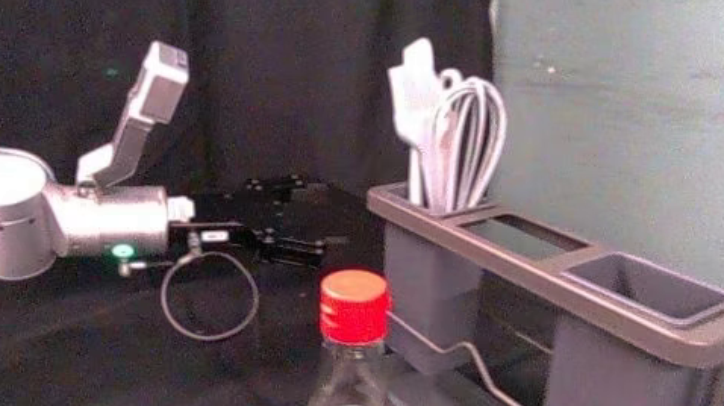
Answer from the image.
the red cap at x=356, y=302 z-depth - 25 cm
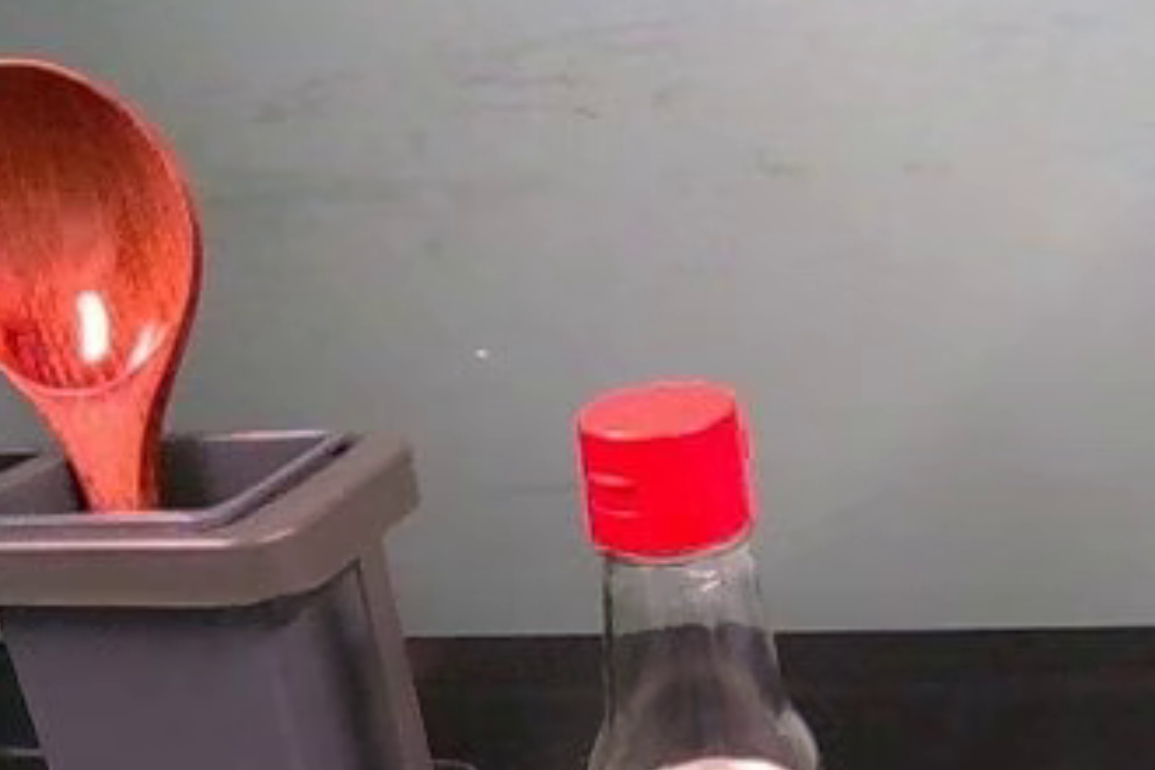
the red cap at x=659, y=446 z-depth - 24 cm
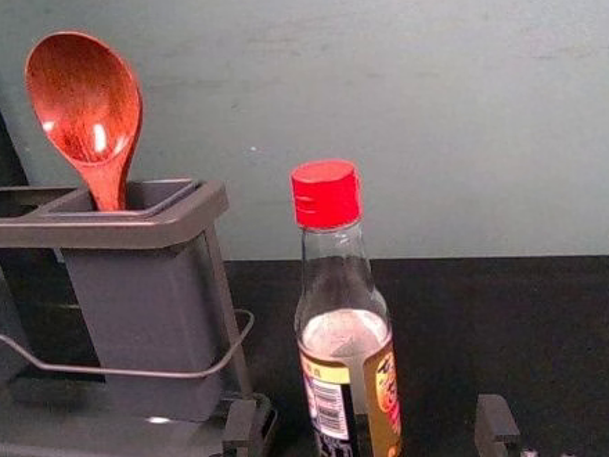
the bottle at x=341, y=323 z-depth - 25 cm
